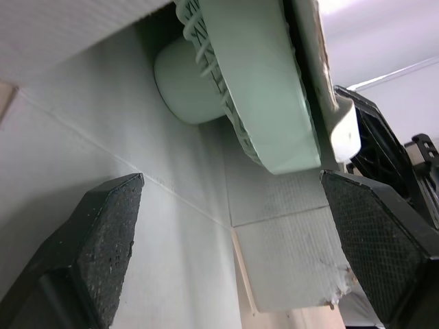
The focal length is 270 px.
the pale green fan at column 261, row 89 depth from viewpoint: 88 millimetres.
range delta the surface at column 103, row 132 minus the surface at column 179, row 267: -22 millimetres.
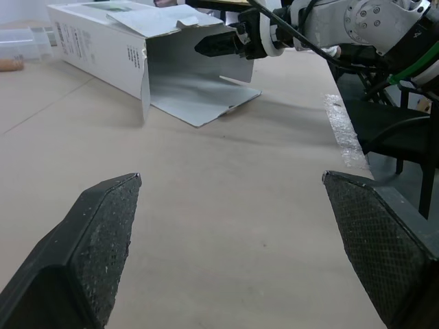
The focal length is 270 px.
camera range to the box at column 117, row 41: 337 millimetres.
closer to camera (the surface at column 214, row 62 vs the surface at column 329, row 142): The surface at column 329, row 142.
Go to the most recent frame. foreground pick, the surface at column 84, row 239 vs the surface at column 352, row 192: The surface at column 84, row 239.
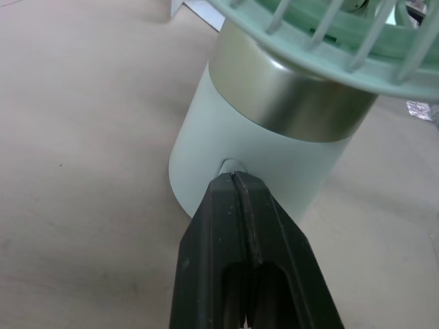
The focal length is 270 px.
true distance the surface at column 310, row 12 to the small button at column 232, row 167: 59 millimetres.
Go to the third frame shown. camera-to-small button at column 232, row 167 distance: 106 millimetres.
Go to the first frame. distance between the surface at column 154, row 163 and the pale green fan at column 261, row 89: 64 millimetres.
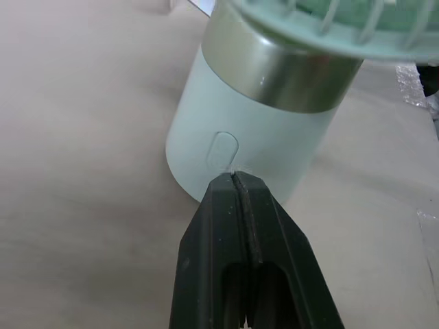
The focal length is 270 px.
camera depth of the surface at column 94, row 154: 138 millimetres.
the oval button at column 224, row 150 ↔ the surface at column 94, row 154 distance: 72 millimetres.
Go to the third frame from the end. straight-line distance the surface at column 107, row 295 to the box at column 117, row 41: 342 millimetres.
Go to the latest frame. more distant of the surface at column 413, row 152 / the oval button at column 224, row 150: The surface at column 413, row 152.
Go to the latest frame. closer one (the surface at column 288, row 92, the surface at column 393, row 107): The surface at column 288, row 92.
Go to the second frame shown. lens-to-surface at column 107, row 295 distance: 69 millimetres.
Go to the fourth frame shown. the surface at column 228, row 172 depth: 114 millimetres.
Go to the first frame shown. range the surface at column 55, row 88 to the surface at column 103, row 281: 63 millimetres.
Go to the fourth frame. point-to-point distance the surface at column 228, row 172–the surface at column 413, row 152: 171 millimetres.
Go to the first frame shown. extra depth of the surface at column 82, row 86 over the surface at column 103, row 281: 32 millimetres.
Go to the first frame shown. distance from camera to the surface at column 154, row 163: 127 millimetres.
